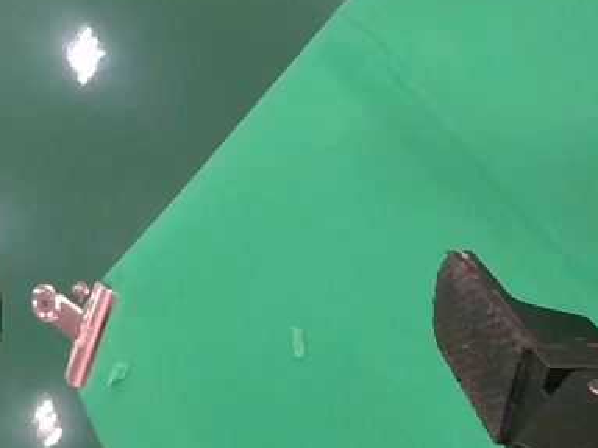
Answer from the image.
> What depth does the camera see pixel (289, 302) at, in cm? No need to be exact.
Approximately 35cm
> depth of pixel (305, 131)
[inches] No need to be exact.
Approximately 14in
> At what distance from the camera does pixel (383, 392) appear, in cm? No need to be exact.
Approximately 32cm
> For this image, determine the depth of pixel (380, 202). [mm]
Approximately 325mm
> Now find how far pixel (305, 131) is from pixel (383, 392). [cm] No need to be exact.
Approximately 13cm
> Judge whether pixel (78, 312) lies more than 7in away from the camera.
Yep
